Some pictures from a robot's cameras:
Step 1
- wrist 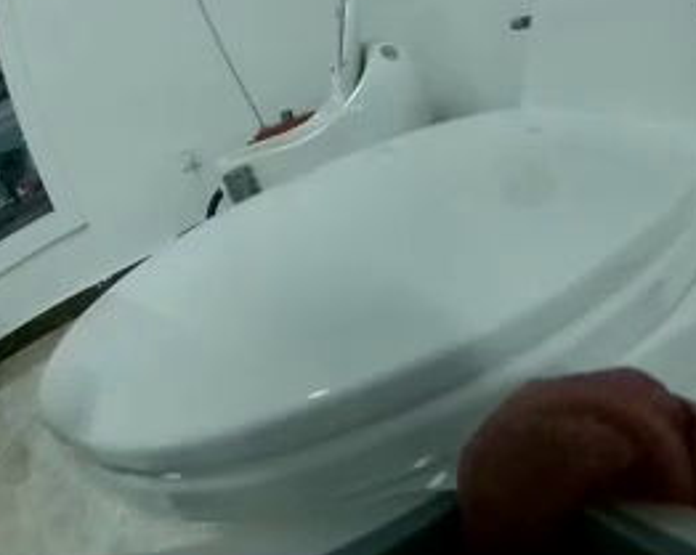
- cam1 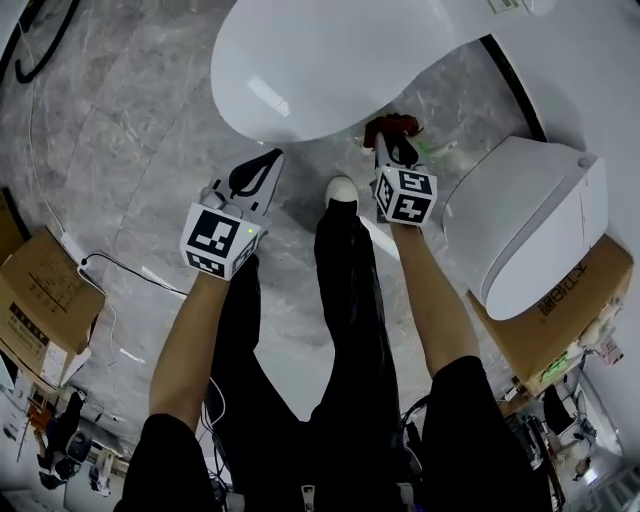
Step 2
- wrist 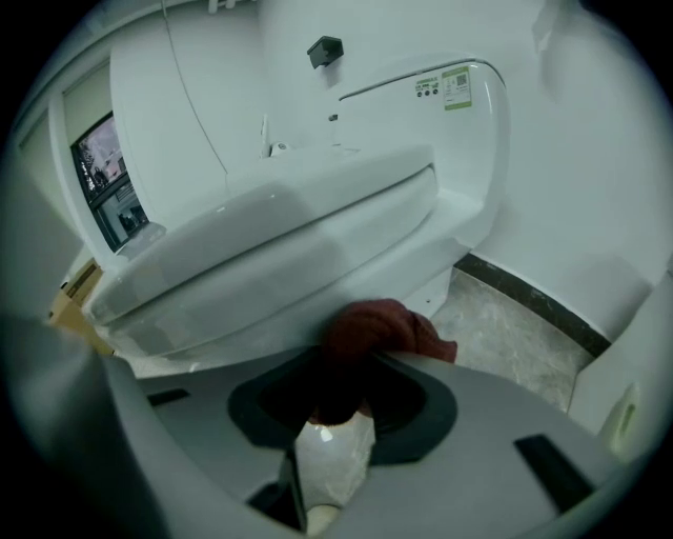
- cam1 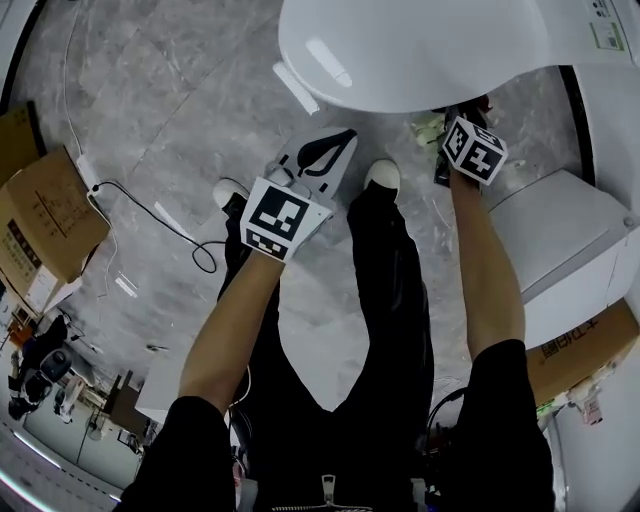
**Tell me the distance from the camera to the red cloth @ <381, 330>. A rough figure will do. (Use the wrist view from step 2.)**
Somewhere near 92 mm.

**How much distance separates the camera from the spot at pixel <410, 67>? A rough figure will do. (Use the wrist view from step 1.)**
Maybe 1060 mm.

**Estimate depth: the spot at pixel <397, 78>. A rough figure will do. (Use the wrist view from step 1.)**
The camera is 1046 mm from the spot at pixel <397, 78>.

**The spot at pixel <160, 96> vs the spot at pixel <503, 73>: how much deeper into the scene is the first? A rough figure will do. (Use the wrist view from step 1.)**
Close to 675 mm.

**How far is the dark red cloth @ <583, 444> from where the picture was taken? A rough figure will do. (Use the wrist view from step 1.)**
81 mm, roughly.

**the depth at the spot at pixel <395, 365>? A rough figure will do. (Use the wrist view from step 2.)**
The spot at pixel <395, 365> sits about 69 mm away.

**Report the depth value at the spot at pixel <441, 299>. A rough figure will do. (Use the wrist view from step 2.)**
I'd estimate 498 mm.

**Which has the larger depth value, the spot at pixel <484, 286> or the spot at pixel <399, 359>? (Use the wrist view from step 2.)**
It would be the spot at pixel <484, 286>.

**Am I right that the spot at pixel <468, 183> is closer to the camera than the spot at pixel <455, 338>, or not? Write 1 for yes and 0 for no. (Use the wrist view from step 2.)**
1

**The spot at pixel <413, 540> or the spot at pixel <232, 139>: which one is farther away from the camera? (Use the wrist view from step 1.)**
The spot at pixel <232, 139>.

